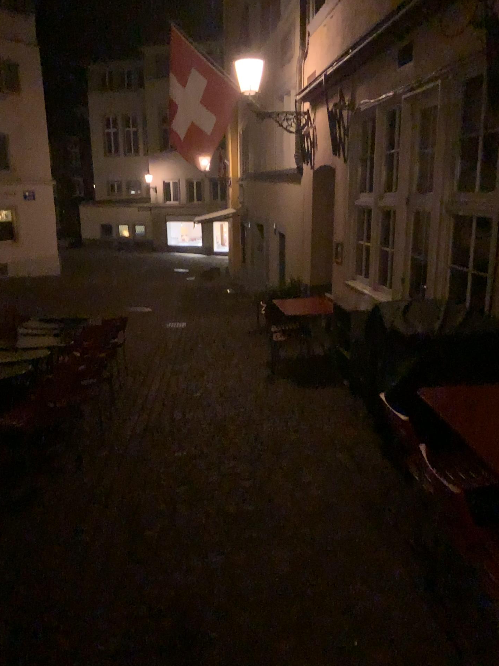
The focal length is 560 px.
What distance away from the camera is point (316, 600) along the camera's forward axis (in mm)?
2401

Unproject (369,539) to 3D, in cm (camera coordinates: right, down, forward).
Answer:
(61, 106, 285)

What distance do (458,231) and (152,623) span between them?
12.4 ft

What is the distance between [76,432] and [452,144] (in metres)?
3.90

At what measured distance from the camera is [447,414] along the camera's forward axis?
2.57m

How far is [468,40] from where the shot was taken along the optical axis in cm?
421

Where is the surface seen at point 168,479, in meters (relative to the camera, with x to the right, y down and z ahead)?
(-0.53, 0.96, 3.66)

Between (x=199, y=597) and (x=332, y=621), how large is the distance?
584 mm

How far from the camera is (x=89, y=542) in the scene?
9.64 feet

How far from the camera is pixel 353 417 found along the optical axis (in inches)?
189

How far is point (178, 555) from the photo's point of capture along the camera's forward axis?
2783 millimetres

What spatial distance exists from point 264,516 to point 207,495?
45cm

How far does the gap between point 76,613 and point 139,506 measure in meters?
0.96

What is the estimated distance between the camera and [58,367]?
12.1ft

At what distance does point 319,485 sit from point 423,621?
1.30 m

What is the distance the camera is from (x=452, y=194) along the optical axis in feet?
15.3

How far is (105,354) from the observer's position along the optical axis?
459 cm

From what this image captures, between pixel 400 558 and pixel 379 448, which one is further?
pixel 379 448

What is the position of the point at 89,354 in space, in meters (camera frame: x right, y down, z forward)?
(-1.31, 0.17, 4.55)
